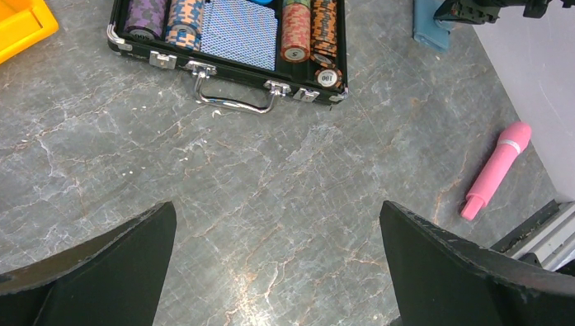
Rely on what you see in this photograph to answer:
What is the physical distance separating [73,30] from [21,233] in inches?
8.77

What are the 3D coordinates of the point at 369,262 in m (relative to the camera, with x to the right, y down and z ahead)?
(0.107, 0.132, 0.470)

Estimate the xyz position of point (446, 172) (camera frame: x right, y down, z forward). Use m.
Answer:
(0.256, 0.015, 0.578)

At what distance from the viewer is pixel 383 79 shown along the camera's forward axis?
0.574 m

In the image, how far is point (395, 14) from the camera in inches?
24.95

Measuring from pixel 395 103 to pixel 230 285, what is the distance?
0.375 m

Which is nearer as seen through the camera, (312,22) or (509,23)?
(312,22)

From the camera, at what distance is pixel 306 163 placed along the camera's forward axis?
0.471 metres

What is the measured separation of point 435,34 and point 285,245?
476 mm

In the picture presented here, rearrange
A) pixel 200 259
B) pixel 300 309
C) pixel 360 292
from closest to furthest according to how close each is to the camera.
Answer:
pixel 200 259, pixel 300 309, pixel 360 292

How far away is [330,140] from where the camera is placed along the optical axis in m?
0.498

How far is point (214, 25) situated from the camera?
17.21 inches

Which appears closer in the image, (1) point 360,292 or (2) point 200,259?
(2) point 200,259

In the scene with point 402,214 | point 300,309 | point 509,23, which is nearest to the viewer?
point 402,214

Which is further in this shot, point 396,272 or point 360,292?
point 360,292

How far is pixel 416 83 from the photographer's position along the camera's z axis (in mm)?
605

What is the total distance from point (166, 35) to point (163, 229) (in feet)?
1.086

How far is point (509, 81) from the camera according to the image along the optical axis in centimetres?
73.4

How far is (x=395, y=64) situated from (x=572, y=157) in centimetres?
41.2

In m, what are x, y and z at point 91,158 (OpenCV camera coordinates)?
(-0.202, -0.004, 0.364)

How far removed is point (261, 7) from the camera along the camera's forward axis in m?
0.479

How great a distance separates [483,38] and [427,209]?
1.402 feet

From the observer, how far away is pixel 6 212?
0.321 meters
